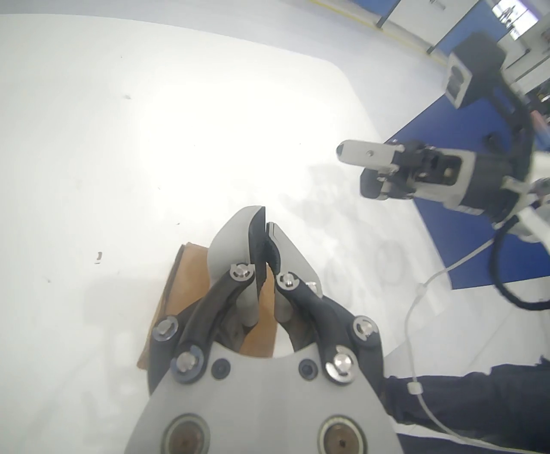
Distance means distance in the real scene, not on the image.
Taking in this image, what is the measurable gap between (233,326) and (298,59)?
557 millimetres

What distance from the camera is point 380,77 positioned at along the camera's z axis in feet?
7.23

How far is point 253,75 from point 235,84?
0.05 m

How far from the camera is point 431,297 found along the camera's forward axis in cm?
33.9

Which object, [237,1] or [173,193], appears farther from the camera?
[237,1]

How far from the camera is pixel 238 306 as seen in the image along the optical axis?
8.7 cm

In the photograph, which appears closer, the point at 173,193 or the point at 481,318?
the point at 173,193

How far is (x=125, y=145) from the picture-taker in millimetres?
234

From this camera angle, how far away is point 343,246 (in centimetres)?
30.4

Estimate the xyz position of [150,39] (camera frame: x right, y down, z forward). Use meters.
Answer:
(-0.187, -0.299, 0.306)

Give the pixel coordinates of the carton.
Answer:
[172, 297]

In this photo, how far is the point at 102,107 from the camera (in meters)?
0.24

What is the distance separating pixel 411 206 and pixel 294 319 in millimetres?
434

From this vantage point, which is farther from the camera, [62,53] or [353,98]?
[353,98]

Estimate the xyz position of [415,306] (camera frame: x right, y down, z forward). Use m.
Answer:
(0.235, 0.127, 0.316)

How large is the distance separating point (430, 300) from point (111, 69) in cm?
60.0

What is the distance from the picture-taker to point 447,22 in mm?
2616

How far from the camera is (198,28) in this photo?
1.38m
